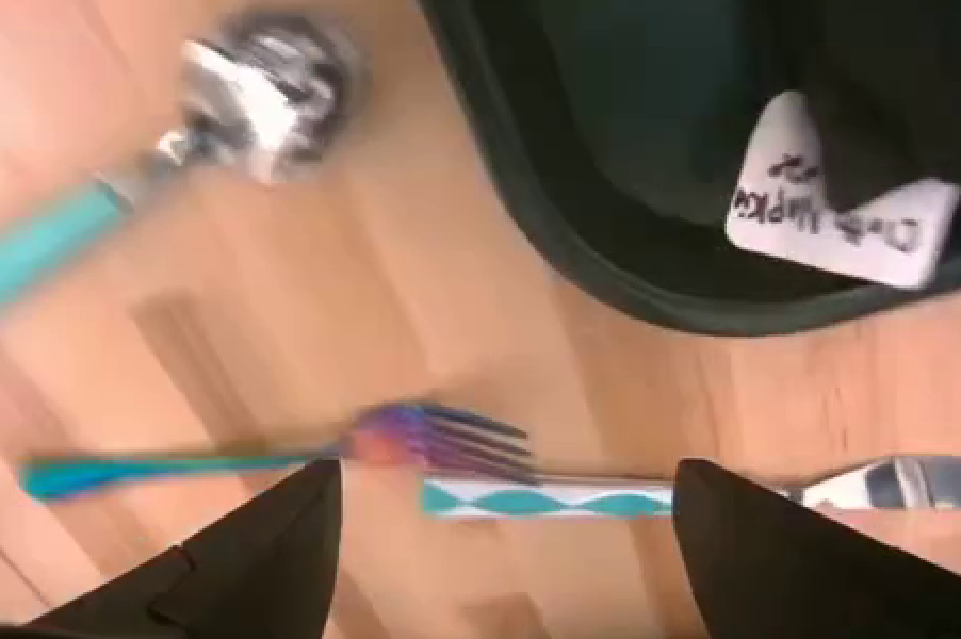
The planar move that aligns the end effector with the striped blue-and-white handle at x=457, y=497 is 0.2 in to the left and 2.9 in down.
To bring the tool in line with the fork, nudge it left.
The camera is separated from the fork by 9.3 in.
